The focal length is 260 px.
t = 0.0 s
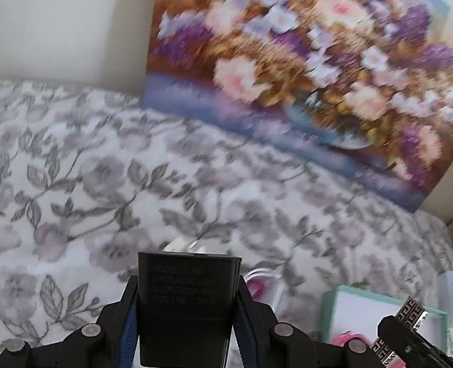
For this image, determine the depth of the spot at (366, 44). 29.8 cm
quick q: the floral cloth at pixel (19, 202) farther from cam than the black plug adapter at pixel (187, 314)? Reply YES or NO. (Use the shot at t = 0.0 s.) YES
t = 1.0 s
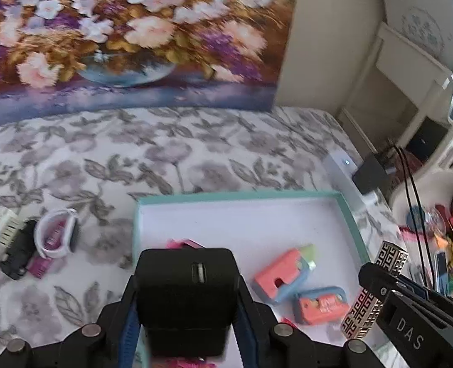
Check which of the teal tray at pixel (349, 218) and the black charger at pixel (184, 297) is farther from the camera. the teal tray
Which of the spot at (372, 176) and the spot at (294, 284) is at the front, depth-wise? the spot at (294, 284)
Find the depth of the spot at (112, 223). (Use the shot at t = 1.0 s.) 28.3 cm
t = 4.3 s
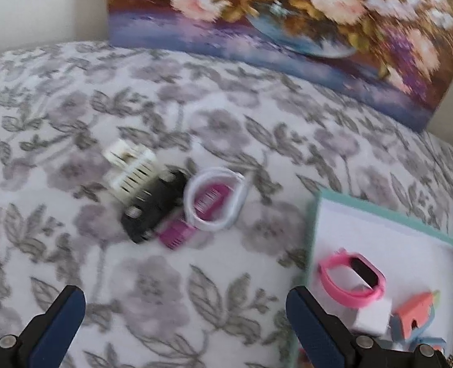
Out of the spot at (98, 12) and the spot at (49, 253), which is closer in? the spot at (49, 253)
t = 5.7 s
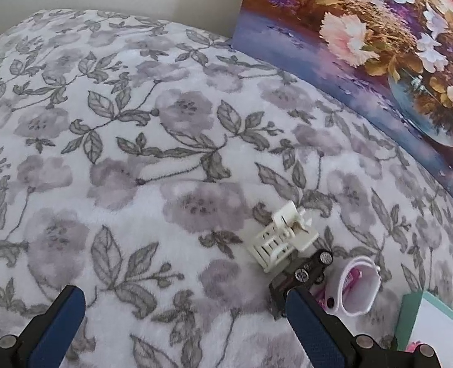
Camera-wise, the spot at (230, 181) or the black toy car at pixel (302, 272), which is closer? the black toy car at pixel (302, 272)
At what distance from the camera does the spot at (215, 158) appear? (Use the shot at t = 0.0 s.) 38.1 cm
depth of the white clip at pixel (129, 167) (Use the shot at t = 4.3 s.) 20.7 cm
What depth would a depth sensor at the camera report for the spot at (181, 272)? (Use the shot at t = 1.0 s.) 9.2 cm
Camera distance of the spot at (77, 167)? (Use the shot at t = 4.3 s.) 24.4 cm
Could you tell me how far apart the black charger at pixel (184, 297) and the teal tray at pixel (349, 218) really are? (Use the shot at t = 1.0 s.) 32.4 cm
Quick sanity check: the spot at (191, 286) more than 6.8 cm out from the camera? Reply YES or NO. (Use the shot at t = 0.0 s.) YES
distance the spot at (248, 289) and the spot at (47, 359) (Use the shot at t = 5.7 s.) 16.3 cm
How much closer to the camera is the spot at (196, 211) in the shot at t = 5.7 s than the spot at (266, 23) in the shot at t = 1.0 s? 16.6 cm
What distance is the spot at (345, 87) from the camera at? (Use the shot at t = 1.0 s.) 59.3 cm
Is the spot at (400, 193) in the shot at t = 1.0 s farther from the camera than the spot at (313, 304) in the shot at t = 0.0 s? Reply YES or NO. YES
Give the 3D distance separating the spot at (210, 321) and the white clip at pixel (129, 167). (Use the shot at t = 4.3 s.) 14.8 cm
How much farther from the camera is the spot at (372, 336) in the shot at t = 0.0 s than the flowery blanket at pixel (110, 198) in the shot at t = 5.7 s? 5.2 cm
